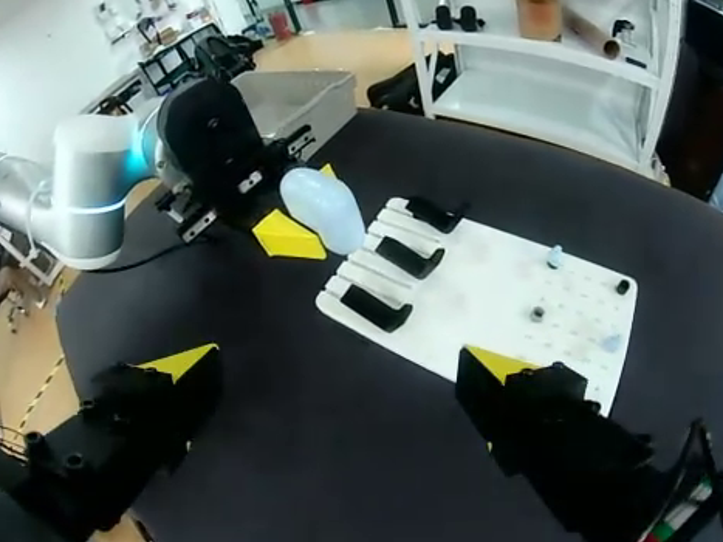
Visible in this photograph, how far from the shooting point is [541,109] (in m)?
1.305

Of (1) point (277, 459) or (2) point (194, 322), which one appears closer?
(1) point (277, 459)

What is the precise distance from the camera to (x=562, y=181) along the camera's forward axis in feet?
1.106

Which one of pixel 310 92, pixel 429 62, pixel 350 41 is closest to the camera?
pixel 310 92

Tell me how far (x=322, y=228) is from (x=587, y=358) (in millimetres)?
245

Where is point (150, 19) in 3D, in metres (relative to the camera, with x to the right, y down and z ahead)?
(-2.652, -3.089, 2.534)

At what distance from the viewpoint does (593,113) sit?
3.942 feet

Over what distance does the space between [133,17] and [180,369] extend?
473.6cm

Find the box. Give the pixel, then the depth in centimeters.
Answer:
[294, 93], 58.1 centimeters

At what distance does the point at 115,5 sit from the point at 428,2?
377.8 centimetres

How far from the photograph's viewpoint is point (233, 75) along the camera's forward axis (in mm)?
2091

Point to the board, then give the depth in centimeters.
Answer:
(493, 299), 28.2 centimeters

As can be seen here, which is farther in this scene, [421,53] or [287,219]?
[421,53]

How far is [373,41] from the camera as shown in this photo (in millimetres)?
2658

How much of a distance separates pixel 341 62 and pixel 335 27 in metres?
1.311

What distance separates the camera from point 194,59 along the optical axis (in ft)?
7.839

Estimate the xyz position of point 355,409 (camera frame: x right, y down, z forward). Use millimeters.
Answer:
(-4, 119, 263)

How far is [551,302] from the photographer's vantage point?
0.865ft

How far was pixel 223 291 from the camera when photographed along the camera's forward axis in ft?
1.202
